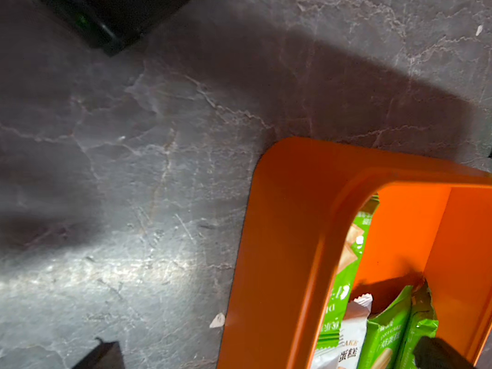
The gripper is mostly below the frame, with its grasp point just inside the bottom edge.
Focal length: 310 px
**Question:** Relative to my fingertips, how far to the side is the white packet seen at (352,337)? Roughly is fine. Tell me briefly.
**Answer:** It comes to 5 cm right.

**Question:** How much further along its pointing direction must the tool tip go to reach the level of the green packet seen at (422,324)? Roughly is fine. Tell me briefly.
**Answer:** 9 cm along the approach axis.

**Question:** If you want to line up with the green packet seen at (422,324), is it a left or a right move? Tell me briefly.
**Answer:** Right for the green packet seen at (422,324).

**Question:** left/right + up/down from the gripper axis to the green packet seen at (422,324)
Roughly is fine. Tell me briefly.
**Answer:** It's 11 cm right and 10 cm down.

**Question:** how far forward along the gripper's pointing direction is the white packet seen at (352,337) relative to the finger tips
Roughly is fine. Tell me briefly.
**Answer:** Looks like 8 cm.

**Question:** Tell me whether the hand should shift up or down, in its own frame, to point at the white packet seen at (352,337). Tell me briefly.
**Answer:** Move the gripper down.

